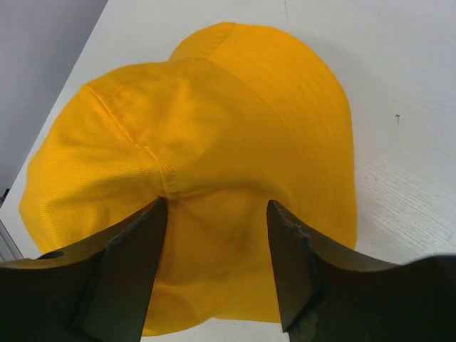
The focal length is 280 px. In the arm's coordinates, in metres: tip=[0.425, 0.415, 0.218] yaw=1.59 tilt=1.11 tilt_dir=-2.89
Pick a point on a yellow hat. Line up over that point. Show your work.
Yellow hat: at (235, 125)
Where the gripper would land: (216, 206)
Error right in the picture ≈ 0.012 m
Error up in the picture ≈ 0.043 m
Picture right, in the arm's axes = (cos(yaw), sin(yaw)) = (cos(1.59), sin(1.59)) = (-0.019, 1.000)
Picture up, in the arm's axes = (-sin(yaw), cos(yaw)) = (-1.000, -0.019)
Move = error right · picture right + error up · picture up = 0.012 · (-0.019, 1.000) + 0.043 · (-1.000, -0.019) = (-0.043, 0.011) m
Goal = tip + move = (0.425, 0.415) + (-0.043, 0.011) = (0.382, 0.426) m
Length of the move = √((-0.043)² + 0.011²) = 0.044 m
Lined up already (within 0.02 m)? 0.044 ≥ 0.02, so no
